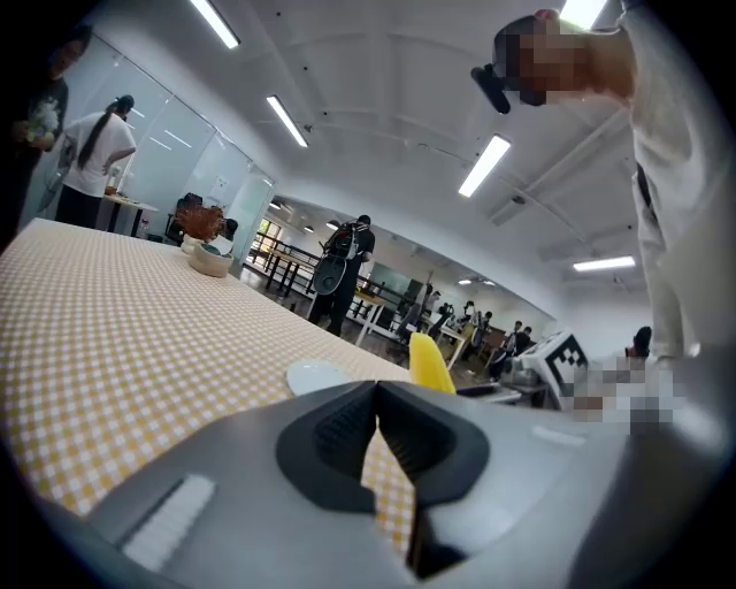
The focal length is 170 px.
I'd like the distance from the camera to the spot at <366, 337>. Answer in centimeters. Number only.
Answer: 301.3
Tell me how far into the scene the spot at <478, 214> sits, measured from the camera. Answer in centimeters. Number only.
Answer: 332.9
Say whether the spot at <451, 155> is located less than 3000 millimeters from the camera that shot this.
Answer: yes
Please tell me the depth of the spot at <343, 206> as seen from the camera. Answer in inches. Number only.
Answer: 144.1
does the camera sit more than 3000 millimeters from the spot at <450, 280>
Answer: yes
